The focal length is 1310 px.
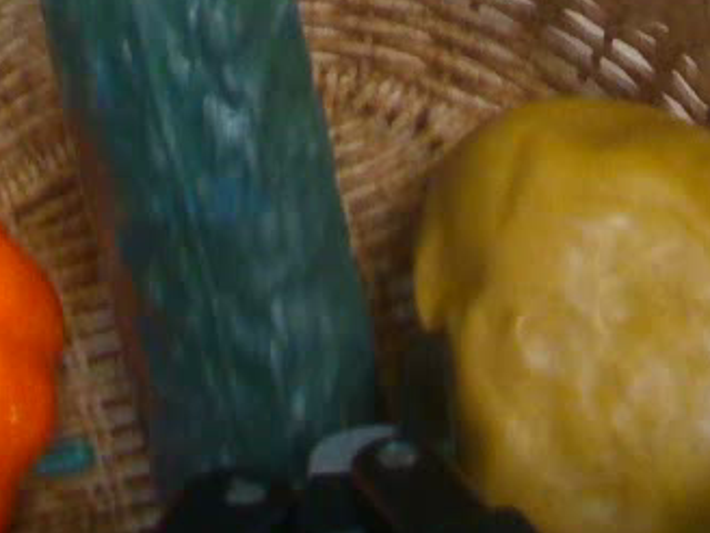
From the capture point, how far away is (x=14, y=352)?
214 mm

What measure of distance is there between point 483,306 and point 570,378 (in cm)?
1.5

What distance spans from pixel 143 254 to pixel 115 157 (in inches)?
0.58

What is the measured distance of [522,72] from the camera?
24.9 cm

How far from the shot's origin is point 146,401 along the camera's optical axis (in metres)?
0.200

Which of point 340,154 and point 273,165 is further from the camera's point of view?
point 340,154

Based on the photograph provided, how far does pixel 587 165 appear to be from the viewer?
0.181 m

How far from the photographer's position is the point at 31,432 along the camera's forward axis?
0.217 m

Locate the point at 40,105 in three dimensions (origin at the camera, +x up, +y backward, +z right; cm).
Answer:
(3.2, -26.3, -6.3)

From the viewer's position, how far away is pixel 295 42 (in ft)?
0.626

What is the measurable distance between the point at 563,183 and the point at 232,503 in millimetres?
71

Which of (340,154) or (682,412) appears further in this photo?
(340,154)

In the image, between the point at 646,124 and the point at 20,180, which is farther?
the point at 20,180

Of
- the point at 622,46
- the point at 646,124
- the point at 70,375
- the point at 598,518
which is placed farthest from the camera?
the point at 70,375

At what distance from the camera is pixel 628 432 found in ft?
0.547

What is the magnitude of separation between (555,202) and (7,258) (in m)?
0.094

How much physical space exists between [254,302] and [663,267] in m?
0.057

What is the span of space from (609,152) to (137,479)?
12.0cm

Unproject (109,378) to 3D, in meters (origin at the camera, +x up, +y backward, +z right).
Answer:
(-0.022, -0.258, -0.048)

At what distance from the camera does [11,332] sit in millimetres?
214

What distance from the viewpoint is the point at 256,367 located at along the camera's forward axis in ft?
0.619

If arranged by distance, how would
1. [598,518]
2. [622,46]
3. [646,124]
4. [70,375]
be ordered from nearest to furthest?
1. [598,518]
2. [646,124]
3. [622,46]
4. [70,375]

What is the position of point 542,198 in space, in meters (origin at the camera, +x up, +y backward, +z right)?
(0.009, -0.179, 0.026)
